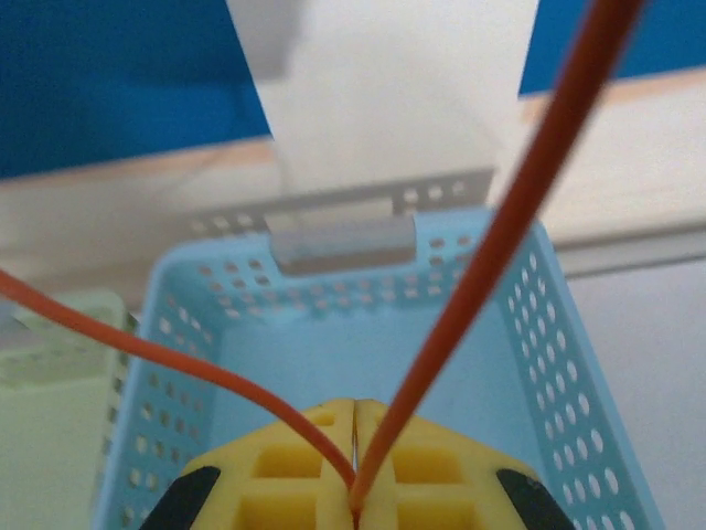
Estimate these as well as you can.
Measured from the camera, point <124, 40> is seventeen centimetres away.
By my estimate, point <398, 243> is twenty-four centimetres from the camera.
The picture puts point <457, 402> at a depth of twenty-five centimetres.
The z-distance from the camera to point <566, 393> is twenty centimetres.
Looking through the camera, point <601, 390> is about eighteen centimetres away.
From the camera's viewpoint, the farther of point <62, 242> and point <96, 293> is point <62, 242>.
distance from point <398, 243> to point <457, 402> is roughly ten centimetres
